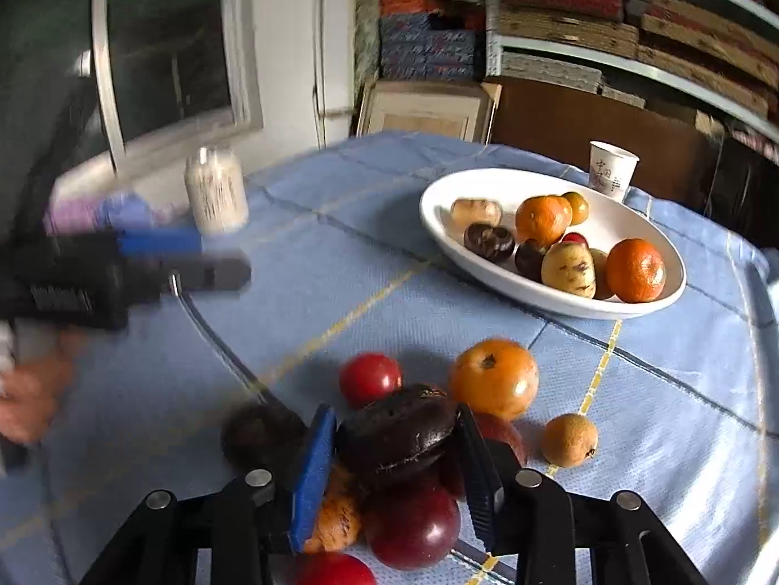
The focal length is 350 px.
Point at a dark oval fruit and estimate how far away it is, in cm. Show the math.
Location: (491, 242)
Endpoints: (463, 238), (514, 247)
Apparent size = √((514 − 463)² + (247 − 238)²) = 52 px
Physical size ≈ 4.1 cm
Depth = focal length × physical size / apparent size = 350 × 4.1 / 52 = 27.6 cm
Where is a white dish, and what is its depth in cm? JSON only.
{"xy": [613, 221], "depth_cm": 32.5}
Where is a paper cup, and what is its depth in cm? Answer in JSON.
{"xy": [613, 165], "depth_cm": 36.0}
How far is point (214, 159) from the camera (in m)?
0.30
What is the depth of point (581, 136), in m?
0.99
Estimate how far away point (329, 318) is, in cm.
23.8
